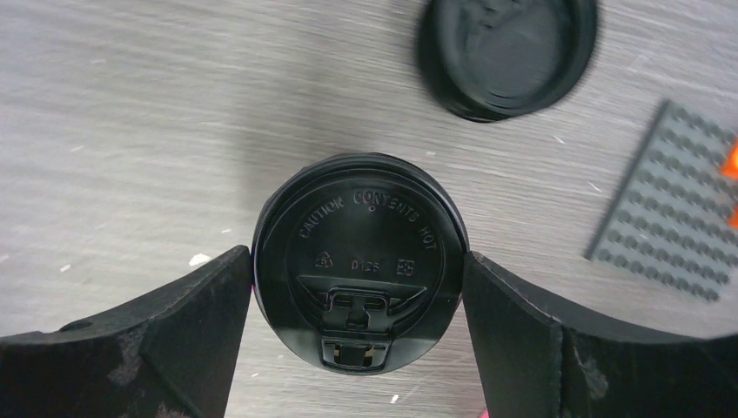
**Question:** width of the black lid at pixel x=362, y=241, in cm?
**Answer:** 7.9 cm.

**Question:** What's the distance from my viewpoint to the black lid at pixel x=362, y=241, in cm?
**Answer:** 13.9 cm.

